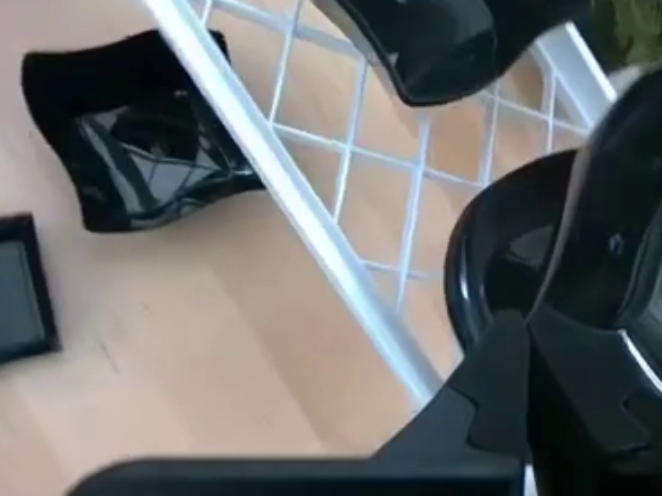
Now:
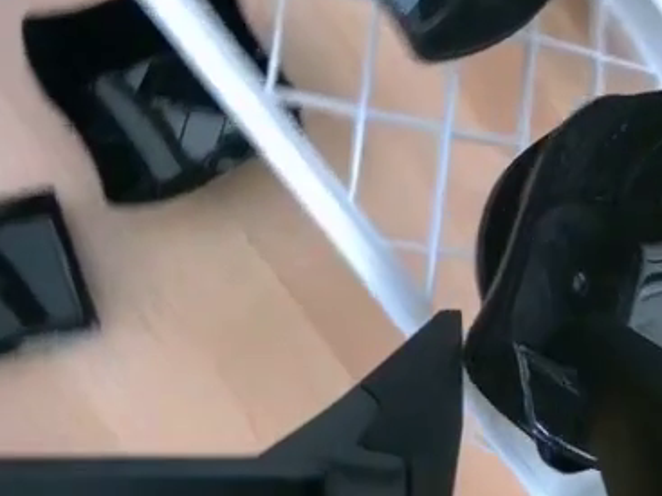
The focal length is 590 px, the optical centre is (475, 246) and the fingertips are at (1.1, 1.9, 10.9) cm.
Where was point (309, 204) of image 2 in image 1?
[298, 221]
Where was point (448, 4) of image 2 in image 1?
[427, 64]
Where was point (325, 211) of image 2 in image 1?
[312, 229]
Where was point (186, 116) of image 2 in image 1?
[154, 164]
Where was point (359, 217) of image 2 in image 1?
[342, 237]
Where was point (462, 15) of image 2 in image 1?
[439, 73]
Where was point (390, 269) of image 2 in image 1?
[367, 285]
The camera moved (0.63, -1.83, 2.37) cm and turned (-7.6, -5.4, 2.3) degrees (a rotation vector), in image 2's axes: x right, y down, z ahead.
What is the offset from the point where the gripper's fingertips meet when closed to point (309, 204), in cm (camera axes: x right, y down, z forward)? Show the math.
Match in image 1: (298, 221)
Lens distortion: small
Without the rotation = (298, 221) rotated by (7.6, 5.4, -2.3) degrees = (353, 149)
Disparity in y = 149 - 204 = -55 px
Pixels from centre = 149 - 246 = -97 px
Depth = (focal length * move down - pixels from centre * move ahead) / disparity = (590 * (-1.83) - (-97) * 2.37) / (-55) = (-1079.7 - (-229.89)) / (-55) = -849.81 / (-55) = 15.5 cm
Right of the camera = (x - centre x) * depth / focal length = (309 - 475) * 15.5 / 590 = -4.4 cm
Down from the camera = (y - centre y) * depth / focal length = (204 - 246) * 15.5 / 590 = -1.1 cm
From the fingertips = (right, down, depth) - fingertips = (-4.4, -1.1, 15.5) - (1.1, 1.9, 10.9) = (-5.5, -3.0, 4.6) cm
Would the fingertips close on that exact spot? no
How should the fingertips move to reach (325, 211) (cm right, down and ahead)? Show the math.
Match in image 1: (312, 229)
Lens distortion: small
Without the rotation = (312, 229) rotated by (7.6, 5.4, -2.3) degrees = (367, 157)
Disparity in y = 157 - 211 = -54 px
Pixels from centre = 157 - 246 = -89 px
Depth = (focal length * move down - pixels from centre * move ahead) / disparity = (590 * (-1.83) - (-89) * 2.37) / (-54) = (-1079.7 - (-210.93)) / (-54) = -868.77 / (-54) = 16.1 cm
Right of the camera = (x - centre x) * depth / focal length = (325 - 475) * 16.1 / 590 = -4.1 cm
Down from the camera = (y - centre y) * depth / focal length = (211 - 246) * 16.1 / 590 = -1.0 cm
From the fingertips = (right, down, depth) - fingertips = (-4.1, -1.0, 16.1) - (1.1, 1.9, 10.9) = (-5.2, -2.9, 5.2) cm
Would the fingertips close on that exact spot? no
